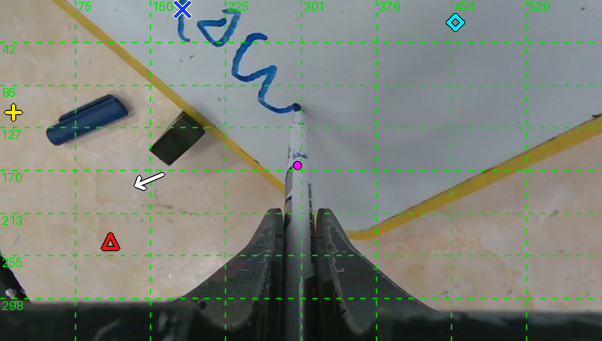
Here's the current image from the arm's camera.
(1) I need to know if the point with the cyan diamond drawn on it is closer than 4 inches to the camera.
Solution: No
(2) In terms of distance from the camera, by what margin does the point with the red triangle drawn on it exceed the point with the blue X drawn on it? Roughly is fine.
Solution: 3 inches
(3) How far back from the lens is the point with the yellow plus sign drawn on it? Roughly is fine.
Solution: 9 inches
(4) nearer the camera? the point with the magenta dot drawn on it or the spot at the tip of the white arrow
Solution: The point with the magenta dot drawn on it
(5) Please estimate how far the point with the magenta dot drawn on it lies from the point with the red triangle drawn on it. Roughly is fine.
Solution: 6 inches
